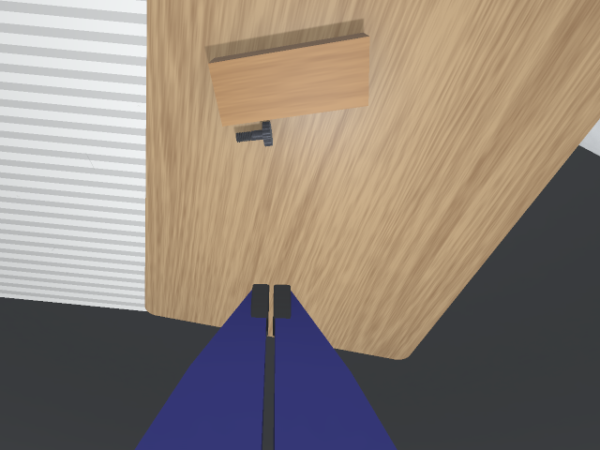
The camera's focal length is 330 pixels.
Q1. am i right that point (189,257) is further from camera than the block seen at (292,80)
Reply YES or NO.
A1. YES

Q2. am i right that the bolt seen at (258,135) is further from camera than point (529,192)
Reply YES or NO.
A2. NO

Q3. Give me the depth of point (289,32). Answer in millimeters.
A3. 294

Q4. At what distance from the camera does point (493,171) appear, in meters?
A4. 0.382

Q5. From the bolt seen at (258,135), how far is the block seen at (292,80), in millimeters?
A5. 64

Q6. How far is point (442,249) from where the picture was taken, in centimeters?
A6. 44.3

